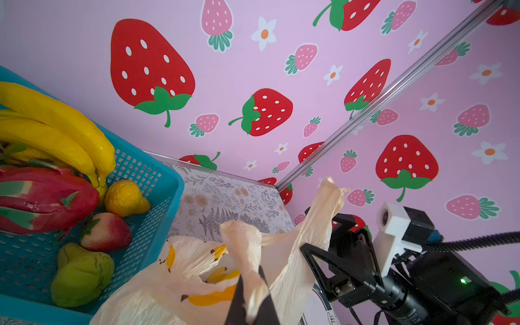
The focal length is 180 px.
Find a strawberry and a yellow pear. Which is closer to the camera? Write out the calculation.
Strawberry: pixel (108, 232), depth ≈ 29.9 cm
Yellow pear: pixel (124, 198), depth ≈ 33.7 cm
Depths: 29.9 < 33.7
Closer: strawberry
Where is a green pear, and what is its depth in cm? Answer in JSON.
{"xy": [80, 277], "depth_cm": 24.0}
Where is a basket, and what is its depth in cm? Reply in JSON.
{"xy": [162, 180], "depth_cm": 39.4}
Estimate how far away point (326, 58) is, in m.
0.528
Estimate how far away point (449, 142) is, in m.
0.578
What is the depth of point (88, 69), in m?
0.356
